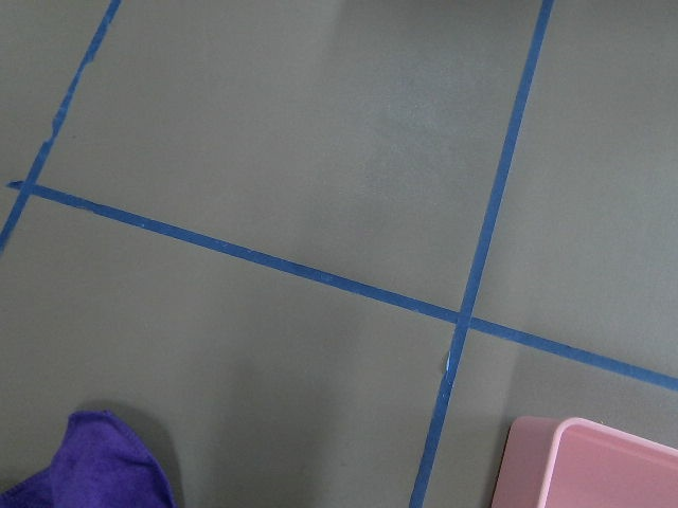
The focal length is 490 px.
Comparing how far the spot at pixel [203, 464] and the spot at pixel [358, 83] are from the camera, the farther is the spot at pixel [358, 83].
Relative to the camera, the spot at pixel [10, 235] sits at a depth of 0.43 metres.
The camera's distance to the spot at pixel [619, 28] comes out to 0.47 metres.
